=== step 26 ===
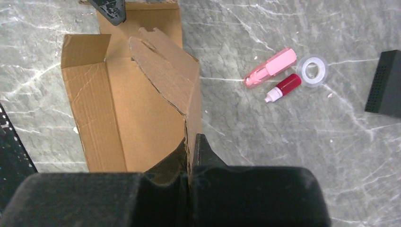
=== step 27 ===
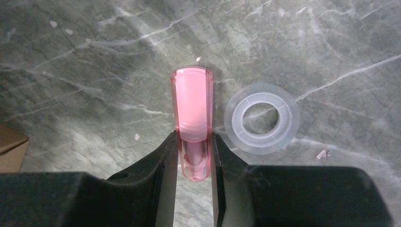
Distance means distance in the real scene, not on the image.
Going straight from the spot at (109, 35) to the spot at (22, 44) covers 2.5 inches.
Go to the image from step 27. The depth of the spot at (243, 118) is 5.8 inches.
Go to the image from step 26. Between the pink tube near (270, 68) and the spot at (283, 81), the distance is 1.1 inches.
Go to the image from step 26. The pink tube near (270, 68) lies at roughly 11.6 inches from the camera.
